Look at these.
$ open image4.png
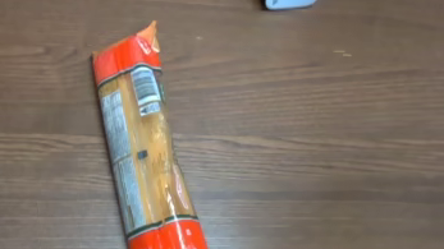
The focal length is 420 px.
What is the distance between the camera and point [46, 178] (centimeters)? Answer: About 43.6 cm
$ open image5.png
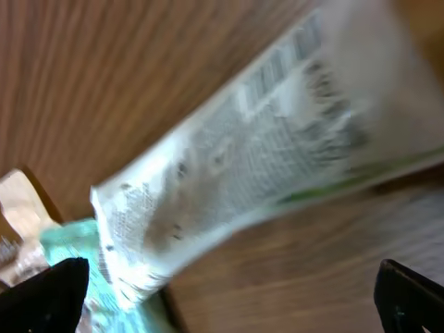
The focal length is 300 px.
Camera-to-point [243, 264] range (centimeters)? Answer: About 16.3 cm
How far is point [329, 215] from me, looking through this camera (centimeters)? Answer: About 12.7 cm
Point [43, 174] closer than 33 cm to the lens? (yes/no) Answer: Yes
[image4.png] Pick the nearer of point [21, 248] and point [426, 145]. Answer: Point [21, 248]
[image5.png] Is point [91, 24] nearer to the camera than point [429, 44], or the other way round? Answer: Point [429, 44]
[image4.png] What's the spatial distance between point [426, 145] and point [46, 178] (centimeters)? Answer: About 48.8 cm
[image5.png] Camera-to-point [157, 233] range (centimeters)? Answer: About 14.0 cm
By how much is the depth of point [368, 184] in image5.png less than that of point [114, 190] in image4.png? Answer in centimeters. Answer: 33.3 cm
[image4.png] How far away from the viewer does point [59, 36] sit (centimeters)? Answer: About 52.7 cm
